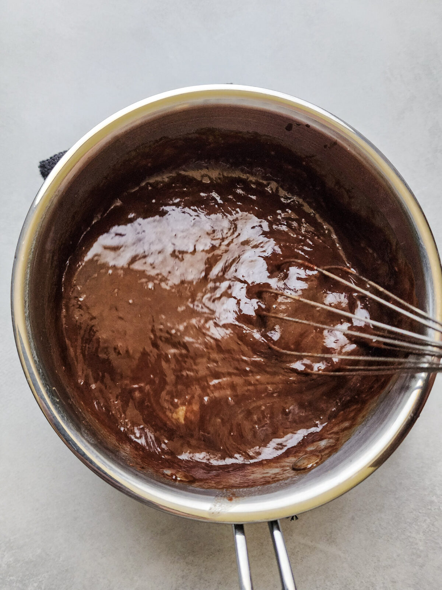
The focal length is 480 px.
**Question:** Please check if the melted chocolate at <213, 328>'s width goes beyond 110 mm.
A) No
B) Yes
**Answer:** B) Yes

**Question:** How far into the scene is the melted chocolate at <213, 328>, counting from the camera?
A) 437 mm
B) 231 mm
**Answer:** B) 231 mm

